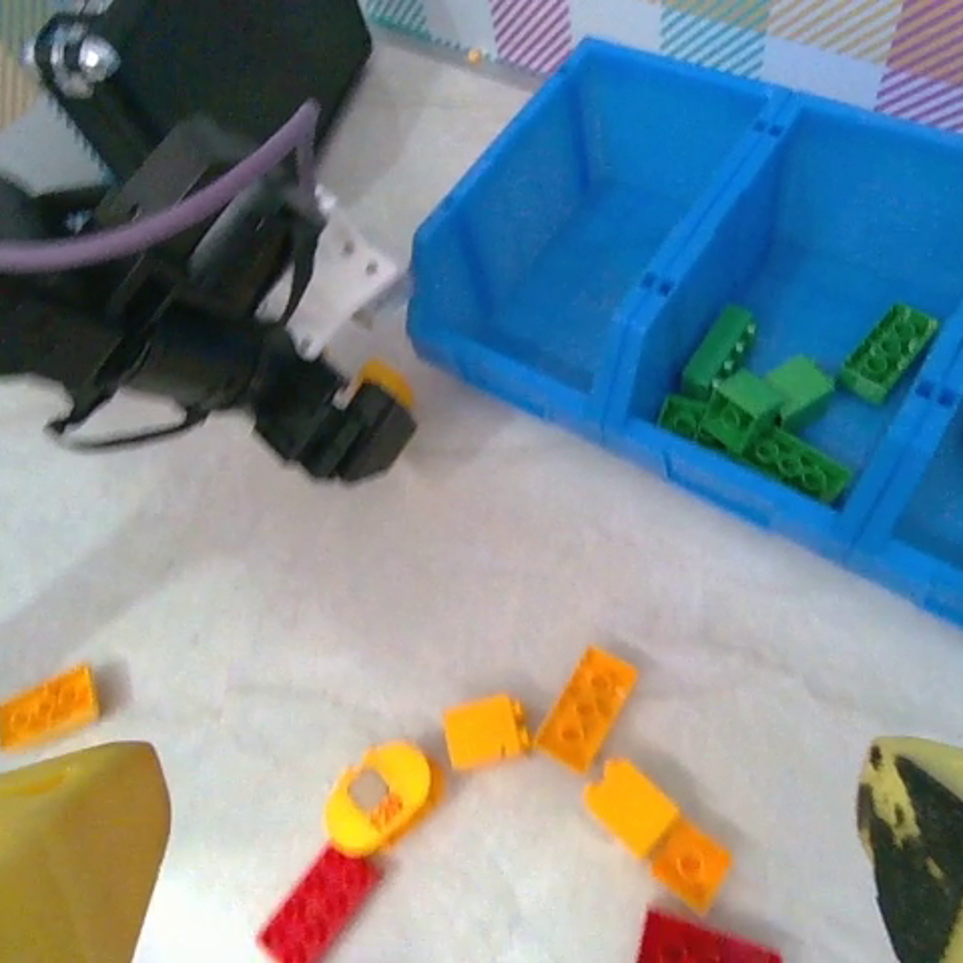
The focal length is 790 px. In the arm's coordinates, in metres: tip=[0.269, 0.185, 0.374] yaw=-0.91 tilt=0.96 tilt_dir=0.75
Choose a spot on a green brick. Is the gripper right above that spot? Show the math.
Green brick: at (799, 380)
Spot straight below the gripper: (598, 881)
Gap right in the image ~ 0.141 m
Gap up in the image ~ 0.271 m
Image right, in the arm's axes = (cos(yaw), sin(yaw)) = (cos(-0.91), sin(-0.91)) = (0.614, -0.790)
Image up, in the arm's axes = (-sin(yaw), cos(yaw)) = (0.790, 0.614)
Move = gap right * image right + gap up * image up = 0.141 * (0.614, -0.790) + 0.271 * (0.790, 0.614) = (0.301, 0.055) m
New position = tip + move = (0.269, 0.185) + (0.301, 0.055) = (0.570, 0.240) m
Length of the move = sqrt(0.301**2 + 0.055**2) = 0.306 m
Lined up (within 0.02 m)? 0.306 >= 0.02, so no
